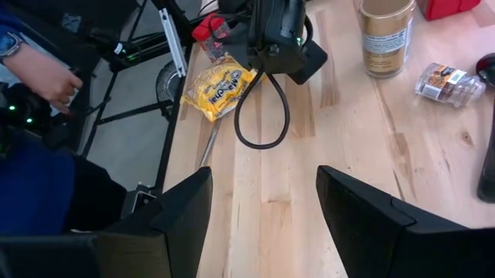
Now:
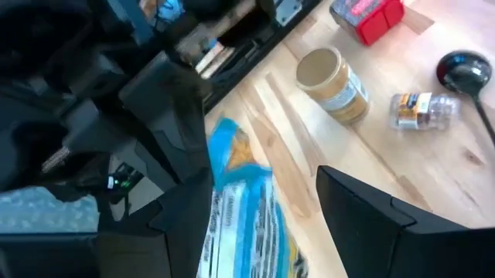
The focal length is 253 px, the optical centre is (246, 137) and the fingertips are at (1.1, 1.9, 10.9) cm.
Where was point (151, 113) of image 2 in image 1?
out of view
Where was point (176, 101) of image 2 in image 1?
out of view
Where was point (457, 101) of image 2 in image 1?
[484, 86]
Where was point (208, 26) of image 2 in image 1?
out of view
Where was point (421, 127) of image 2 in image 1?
[439, 99]
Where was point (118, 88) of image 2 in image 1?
out of view
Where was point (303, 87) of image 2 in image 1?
[364, 12]
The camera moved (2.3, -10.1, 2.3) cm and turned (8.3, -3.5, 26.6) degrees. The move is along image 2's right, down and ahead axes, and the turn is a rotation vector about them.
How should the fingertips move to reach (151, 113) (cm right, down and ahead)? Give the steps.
Same point in image 1: out of view, so can't triangulate
Depth: about 12.1 cm
Right of the camera = (x - centre x) * depth / focal length = (151 - 246) * 12.1 / 253 = -4.5 cm
Down from the camera = (y - centre y) * depth / focal length = (113 - 137) * 12.1 / 253 = -1.1 cm
Offset = (right, down, depth) - fingertips = (-4.5, -1.1, 12.1) - (1.1, 1.9, 10.9) = (-5.6, -3.0, 1.2) cm
Would the fingertips close on that exact spot? no
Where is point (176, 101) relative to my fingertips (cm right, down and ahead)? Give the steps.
Same point in image 1: out of view, so can't triangulate
Depth: about 12.9 cm
Right of the camera = (x - centre x) * depth / focal length = (176 - 246) * 12.9 / 253 = -3.6 cm
Down from the camera = (y - centre y) * depth / focal length = (101 - 137) * 12.9 / 253 = -1.8 cm
Offset = (right, down, depth) - fingertips = (-3.6, -1.8, 12.9) - (1.1, 1.9, 10.9) = (-4.7, -3.7, 2.0) cm
Would the fingertips close on that exact spot? no
